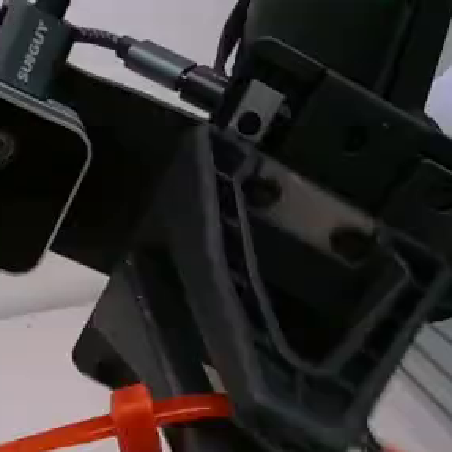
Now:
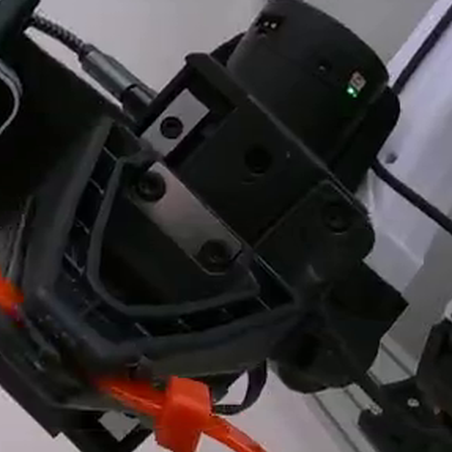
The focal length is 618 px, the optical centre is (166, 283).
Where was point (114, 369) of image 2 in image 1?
moved
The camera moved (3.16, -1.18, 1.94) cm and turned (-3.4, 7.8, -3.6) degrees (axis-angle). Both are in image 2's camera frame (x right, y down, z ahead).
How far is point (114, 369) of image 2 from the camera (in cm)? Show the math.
In image 1: it moved, so can't triangulate
Depth ≈ 9.6 cm
